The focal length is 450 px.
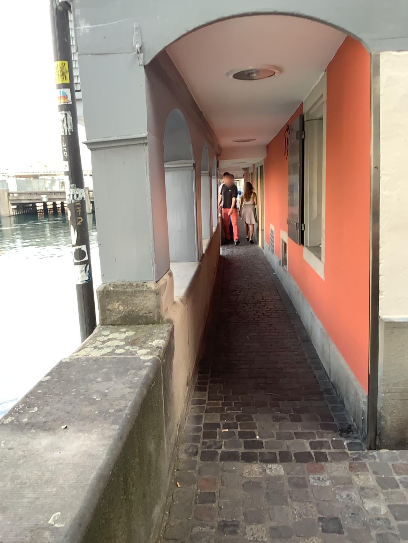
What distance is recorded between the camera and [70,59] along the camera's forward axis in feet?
7.73

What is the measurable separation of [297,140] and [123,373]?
11.4 feet

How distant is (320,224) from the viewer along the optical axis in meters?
3.85

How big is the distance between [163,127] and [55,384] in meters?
2.21

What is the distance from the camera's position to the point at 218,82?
3443 millimetres

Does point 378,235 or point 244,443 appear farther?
point 244,443

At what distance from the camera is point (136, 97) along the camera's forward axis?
225cm

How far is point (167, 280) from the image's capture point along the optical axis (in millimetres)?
2707

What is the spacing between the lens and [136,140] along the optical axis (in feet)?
7.50

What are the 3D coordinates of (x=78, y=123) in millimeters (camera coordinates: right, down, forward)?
(-666, -776, 2396)

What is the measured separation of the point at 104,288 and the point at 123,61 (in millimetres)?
1144

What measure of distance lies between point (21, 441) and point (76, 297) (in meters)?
1.30

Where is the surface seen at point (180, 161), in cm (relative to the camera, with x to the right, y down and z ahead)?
(-22, -98, 409)

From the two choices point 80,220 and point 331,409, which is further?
point 331,409

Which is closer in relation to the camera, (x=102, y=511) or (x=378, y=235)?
(x=102, y=511)

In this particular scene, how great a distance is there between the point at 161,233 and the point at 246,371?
153 cm

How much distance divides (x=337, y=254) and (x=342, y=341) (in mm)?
560

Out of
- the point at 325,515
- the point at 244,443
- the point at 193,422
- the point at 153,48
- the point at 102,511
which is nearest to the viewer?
the point at 102,511

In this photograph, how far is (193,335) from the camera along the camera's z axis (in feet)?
12.9

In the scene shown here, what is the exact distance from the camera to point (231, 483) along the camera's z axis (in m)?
2.14

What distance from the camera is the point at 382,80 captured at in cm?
213

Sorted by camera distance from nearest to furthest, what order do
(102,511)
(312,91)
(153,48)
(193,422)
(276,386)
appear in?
(102,511), (153,48), (193,422), (276,386), (312,91)

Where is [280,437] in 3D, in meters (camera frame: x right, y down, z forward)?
(0.42, 0.93, 2.52)
